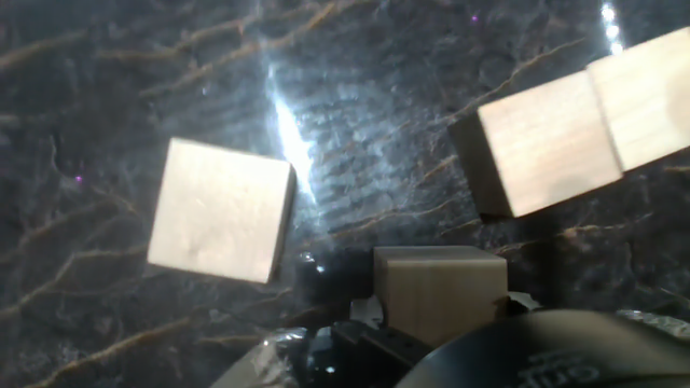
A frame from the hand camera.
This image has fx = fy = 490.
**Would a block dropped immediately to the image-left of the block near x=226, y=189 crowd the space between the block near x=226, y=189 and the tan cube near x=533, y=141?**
no

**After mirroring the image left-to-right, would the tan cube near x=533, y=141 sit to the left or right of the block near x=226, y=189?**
left

